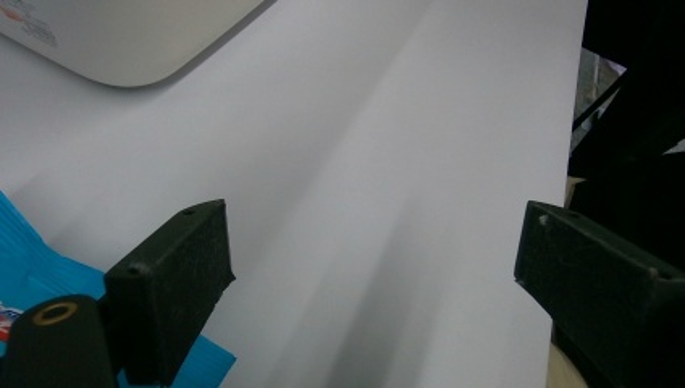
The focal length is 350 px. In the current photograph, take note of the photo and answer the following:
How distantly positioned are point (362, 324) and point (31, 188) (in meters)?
0.153

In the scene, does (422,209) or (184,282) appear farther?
(422,209)

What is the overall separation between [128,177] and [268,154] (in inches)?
2.56

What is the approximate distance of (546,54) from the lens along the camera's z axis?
27.1cm

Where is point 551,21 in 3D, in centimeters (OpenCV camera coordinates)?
(17.8, -14.7, 29.6)

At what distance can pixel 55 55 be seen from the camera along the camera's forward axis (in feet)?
0.525

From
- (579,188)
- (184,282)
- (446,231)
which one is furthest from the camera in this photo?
(579,188)

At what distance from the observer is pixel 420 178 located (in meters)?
0.191

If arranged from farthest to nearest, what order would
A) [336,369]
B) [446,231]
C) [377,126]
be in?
1. [377,126]
2. [446,231]
3. [336,369]

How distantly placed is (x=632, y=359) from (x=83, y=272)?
0.141 m

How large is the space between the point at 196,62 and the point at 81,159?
0.264 ft

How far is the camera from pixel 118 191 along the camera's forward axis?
15.6cm

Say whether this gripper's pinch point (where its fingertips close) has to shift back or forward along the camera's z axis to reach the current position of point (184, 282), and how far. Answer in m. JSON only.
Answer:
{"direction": "back", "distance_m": 0.041}

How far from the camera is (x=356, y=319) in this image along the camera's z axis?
0.149 metres

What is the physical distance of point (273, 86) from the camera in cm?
20.2

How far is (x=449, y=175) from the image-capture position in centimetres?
19.6

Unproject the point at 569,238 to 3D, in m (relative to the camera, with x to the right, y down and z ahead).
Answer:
(0.050, 0.010, 0.077)

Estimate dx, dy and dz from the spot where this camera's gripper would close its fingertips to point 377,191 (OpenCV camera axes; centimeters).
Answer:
(0.8, -0.9, 6.8)

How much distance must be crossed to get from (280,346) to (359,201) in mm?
76

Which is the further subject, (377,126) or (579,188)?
(579,188)

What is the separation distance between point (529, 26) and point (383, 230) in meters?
0.234

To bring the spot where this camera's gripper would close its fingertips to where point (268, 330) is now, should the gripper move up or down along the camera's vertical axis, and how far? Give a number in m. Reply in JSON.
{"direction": "down", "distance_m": 0.047}

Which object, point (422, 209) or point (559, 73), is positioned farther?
point (559, 73)

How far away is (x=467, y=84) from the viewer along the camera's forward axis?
236 mm

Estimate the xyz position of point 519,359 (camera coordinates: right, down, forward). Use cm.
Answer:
(7.8, 7.3, 15.4)

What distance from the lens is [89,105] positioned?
0.569ft

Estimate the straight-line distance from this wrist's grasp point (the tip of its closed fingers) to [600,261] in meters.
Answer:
0.061
